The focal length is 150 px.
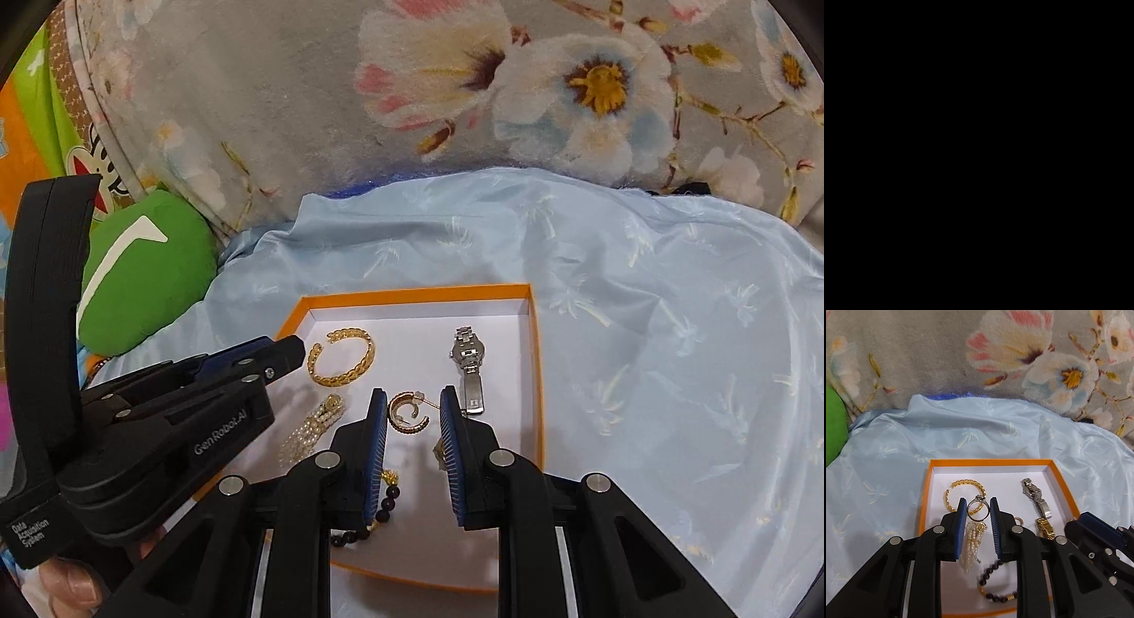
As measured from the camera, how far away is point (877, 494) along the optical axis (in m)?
0.180

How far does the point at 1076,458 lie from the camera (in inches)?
10.20

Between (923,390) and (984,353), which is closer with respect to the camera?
(984,353)

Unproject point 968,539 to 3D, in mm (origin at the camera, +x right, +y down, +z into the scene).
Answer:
(-13, 89, 156)

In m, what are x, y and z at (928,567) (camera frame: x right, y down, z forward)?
(-0.023, 0.046, 0.049)

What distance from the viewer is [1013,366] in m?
0.263

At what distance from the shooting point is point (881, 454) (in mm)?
236

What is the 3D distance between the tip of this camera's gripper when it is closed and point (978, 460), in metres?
0.099

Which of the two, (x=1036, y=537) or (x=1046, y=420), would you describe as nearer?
(x=1036, y=537)

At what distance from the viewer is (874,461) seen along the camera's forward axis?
0.726 ft

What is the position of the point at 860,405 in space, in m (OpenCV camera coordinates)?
(-0.335, -0.167, 0.283)

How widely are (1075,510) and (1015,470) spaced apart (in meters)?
0.120

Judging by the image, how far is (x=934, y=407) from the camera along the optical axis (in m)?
0.273

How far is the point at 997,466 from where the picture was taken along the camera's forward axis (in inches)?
9.17

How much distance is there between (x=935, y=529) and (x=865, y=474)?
20.8cm

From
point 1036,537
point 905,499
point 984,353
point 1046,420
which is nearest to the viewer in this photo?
point 1036,537

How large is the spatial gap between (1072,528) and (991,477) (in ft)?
0.502

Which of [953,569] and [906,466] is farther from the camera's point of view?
[906,466]

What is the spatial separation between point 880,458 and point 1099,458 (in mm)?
487

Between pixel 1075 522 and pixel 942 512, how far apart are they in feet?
0.518

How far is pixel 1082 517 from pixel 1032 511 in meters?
0.092

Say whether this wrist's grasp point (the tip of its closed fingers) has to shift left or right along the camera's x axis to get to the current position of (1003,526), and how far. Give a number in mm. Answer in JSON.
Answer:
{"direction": "right", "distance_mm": 17}

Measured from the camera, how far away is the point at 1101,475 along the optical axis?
0.814 ft

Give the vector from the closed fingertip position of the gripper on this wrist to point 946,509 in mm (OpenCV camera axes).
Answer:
(-43, 26, 57)

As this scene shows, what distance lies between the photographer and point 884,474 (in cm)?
20.9

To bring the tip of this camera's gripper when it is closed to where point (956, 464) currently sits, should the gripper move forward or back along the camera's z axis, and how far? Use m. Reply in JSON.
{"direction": "forward", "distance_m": 0.090}

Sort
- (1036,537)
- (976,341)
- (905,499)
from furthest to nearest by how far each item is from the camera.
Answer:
(976,341), (905,499), (1036,537)
